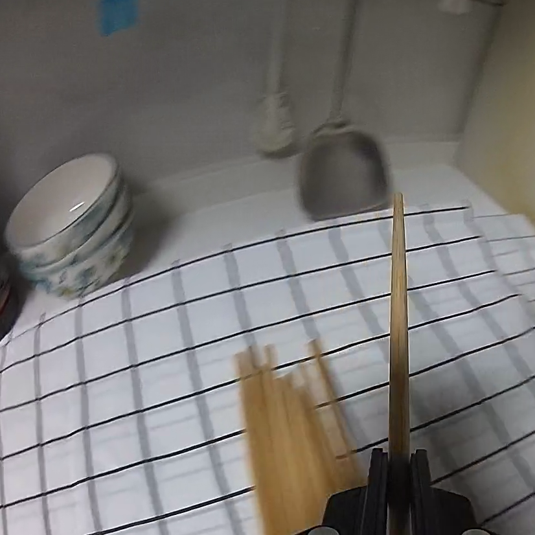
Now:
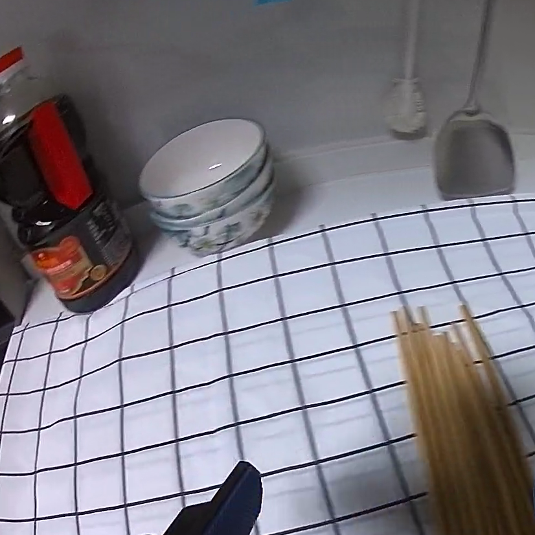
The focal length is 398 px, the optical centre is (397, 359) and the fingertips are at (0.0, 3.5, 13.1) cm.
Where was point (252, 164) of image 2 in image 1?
[100, 205]
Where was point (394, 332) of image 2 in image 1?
[236, 376]
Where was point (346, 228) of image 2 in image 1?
[200, 263]
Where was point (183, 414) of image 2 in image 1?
[49, 467]
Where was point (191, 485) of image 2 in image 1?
out of view
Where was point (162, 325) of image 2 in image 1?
[30, 375]
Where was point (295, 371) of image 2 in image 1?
[142, 422]
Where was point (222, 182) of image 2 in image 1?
[71, 227]
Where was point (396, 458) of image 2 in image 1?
[234, 513]
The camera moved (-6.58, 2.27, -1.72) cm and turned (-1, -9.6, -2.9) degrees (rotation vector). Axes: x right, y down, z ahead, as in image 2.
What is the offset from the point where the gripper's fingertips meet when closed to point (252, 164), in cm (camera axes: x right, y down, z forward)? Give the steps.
Same point in image 1: (100, 205)
Lens distortion: too large to triangulate
Estimated depth ~ 26.9 cm
Right of the camera ~ -11.4 cm
Down from the camera ~ -15.3 cm
From the fingertips = (right, down, depth) - fingertips = (-11.4, -15.3, 26.9) - (0.0, 3.5, 13.1) = (-11.4, -18.8, 13.8) cm
Between the fingers? no
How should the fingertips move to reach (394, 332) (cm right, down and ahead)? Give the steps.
Same point in image 1: (236, 376)
Lens distortion: too large to triangulate
Estimated depth ~ 30.0 cm
Right of the camera = (x - centre x) * depth / focal length = (394 - 397) * 30.0 / 398 = -0.2 cm
Down from the camera = (y - centre y) * depth / focal length = (332 - 359) * 30.0 / 398 = -2.0 cm
From the fingertips = (right, down, depth) - fingertips = (-0.2, -2.0, 30.0) - (0.0, 3.5, 13.1) = (-0.2, -5.5, 16.9) cm
Between the fingers? no
